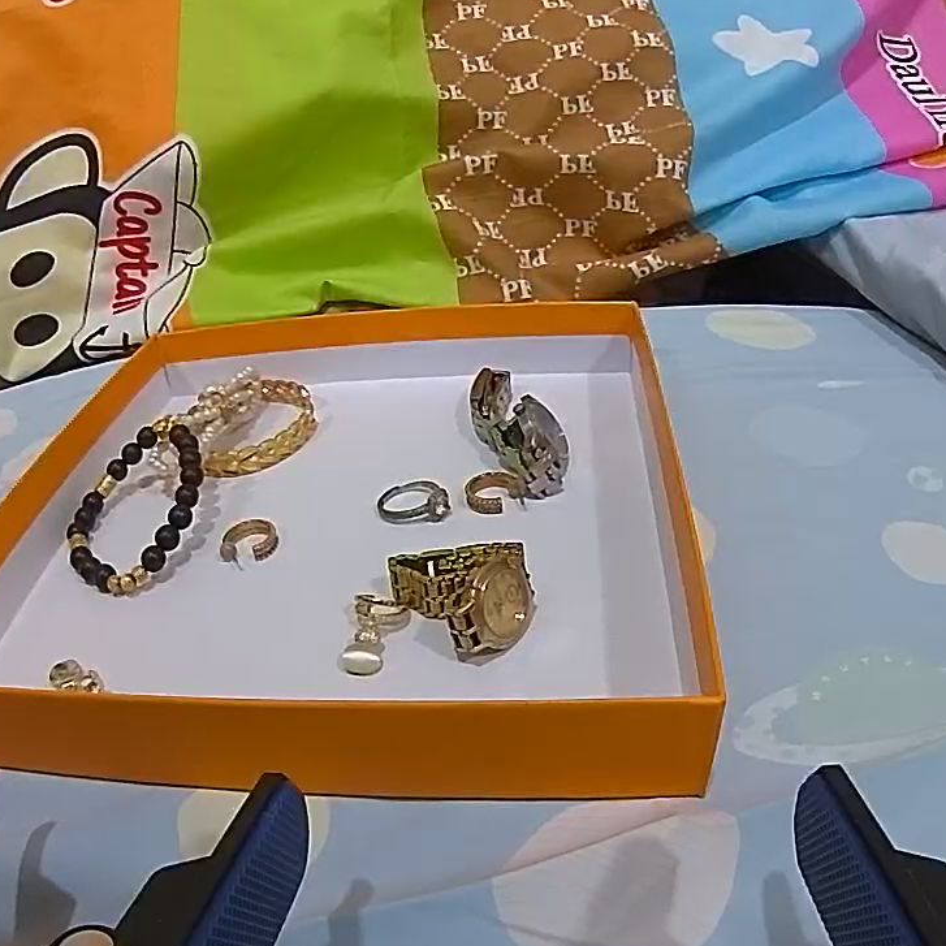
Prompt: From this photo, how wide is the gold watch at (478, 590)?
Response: around 3.3 cm

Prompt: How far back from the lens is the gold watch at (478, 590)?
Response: around 19.8 cm

